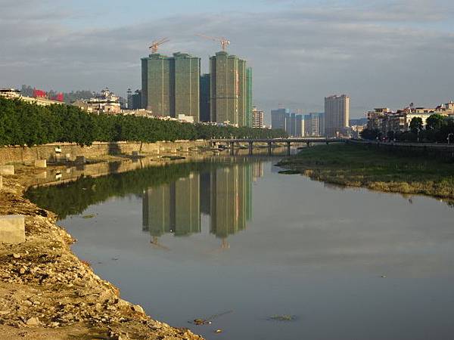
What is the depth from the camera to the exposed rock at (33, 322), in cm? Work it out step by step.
Edge pixels: (25, 322), (40, 322)
True size parallel to the image plane: about 34.5 cm
Size in pixels = 40 - 25 = 15 px
Focal length: about 660 px
Depth = focal length * true size / size in pixels = 660 * 34.5 / 15 = 1518.0 cm
